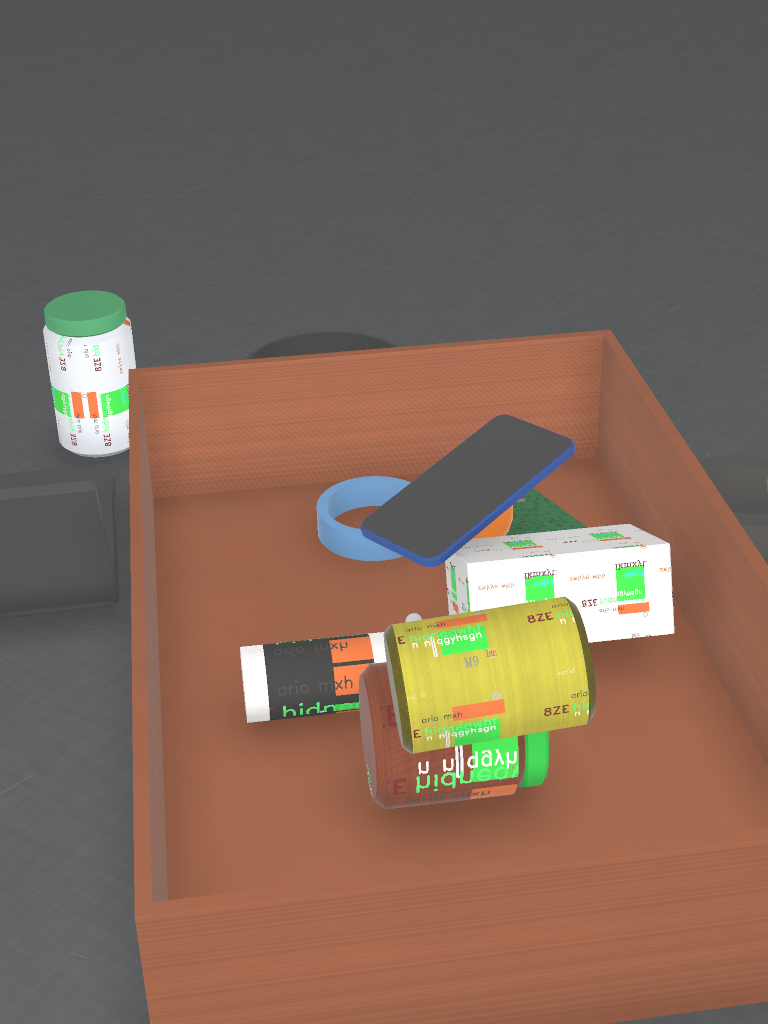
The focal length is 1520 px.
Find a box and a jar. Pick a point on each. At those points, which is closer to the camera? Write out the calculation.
Box: pixel (574, 568), depth ≈ 102.1 cm
Jar: pixel (90, 371), depth ≈ 130.0 cm
Depths: 102.1 < 130.0
Closer to the camera: box
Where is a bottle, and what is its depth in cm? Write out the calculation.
Location: (307, 675)
Edges: (311, 639), (319, 714)
Size in pixels = √((319 - 311)² + (714 - 639)²) = 75 px
True size ≈ 5.0 cm
Distance from the camera = focal length × true size / size in pixels = 1520 × 5.0 / 75 = 101.3 cm
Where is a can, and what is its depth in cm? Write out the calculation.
Location: (490, 674)
Edges: (391, 691), (591, 657)
Size in pixels = √((591 - 391)² + (691 - 657)²) = 203 px
True size ≈ 11.2 cm
Distance from the camera = focal length × true size / size in pixels = 1520 × 11.2 / 203 = 83.9 cm
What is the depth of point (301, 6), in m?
2.798
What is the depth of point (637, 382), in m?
1.188
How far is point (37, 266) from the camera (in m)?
1.738
